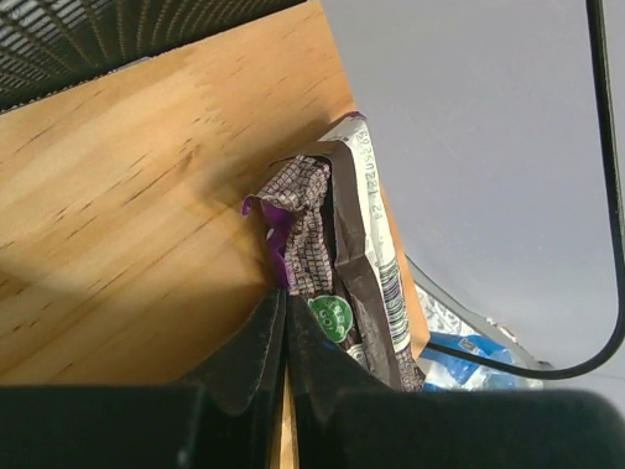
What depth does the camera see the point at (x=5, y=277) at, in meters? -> About 0.097 meters.
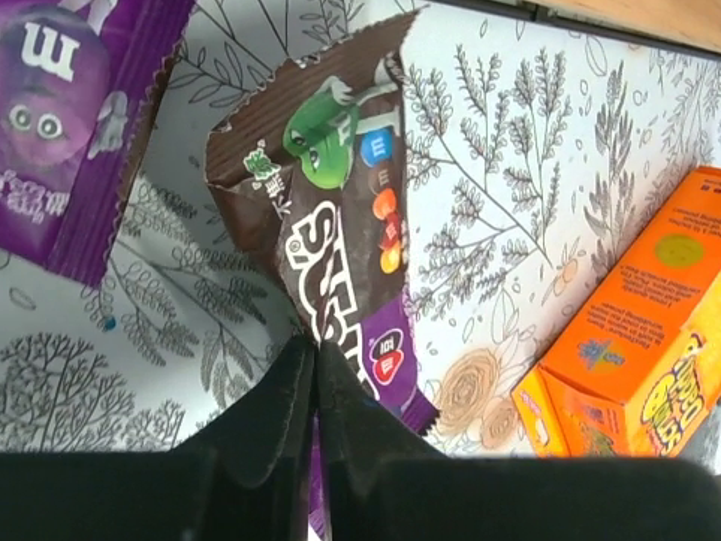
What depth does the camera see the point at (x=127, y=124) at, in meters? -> About 0.105 meters.
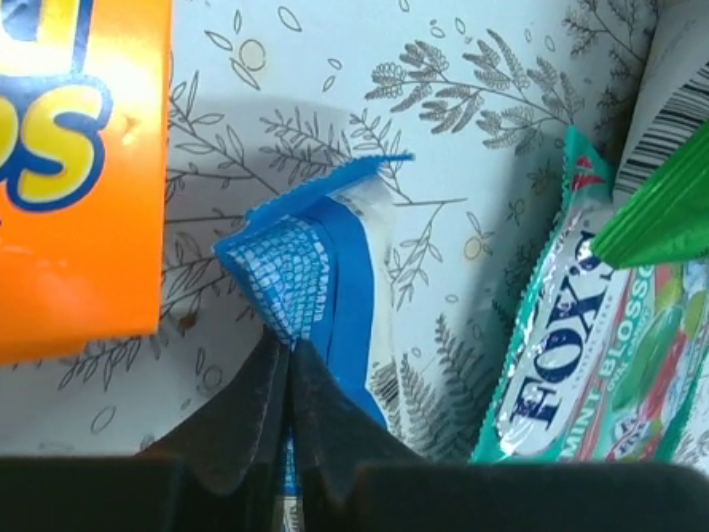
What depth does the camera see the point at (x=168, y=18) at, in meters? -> About 0.095 meters.
